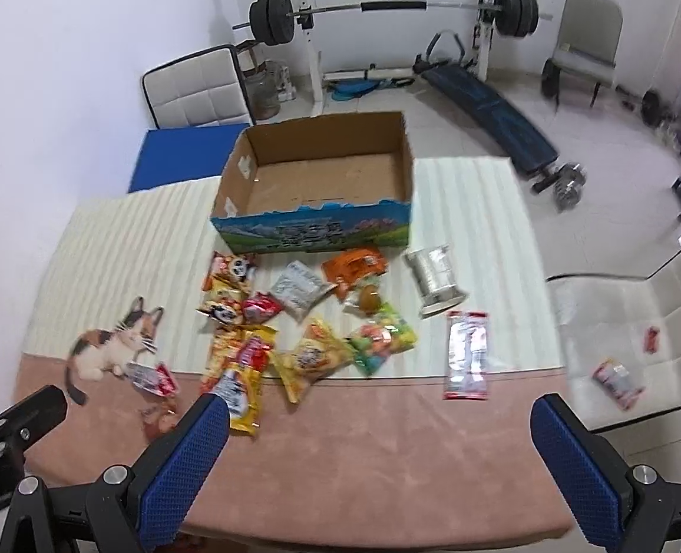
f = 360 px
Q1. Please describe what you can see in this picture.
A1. Colorful snack packets and an open, empty cardboard box sit on a cloth-covered table between two blue-padded gripper fingers, with a barbell and a weight bench in the background.

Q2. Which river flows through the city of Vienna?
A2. The Danube flows through Vienna.

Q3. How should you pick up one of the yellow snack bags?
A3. Grip it gently so that the bag doesn't burst and the food inside isn't crushed.

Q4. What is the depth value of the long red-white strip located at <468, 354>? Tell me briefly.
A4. Approximately 19.7 inches.

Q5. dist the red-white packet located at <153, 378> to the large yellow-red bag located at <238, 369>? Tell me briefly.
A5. About 6.8 inches apart.

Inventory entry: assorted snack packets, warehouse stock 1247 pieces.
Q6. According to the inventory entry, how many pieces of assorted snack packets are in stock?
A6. The entry lists 1247 pieces in stock.

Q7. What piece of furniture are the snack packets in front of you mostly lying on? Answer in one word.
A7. Table

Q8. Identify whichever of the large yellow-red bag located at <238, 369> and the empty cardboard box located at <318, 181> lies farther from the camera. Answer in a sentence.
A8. It's the empty cardboard box.

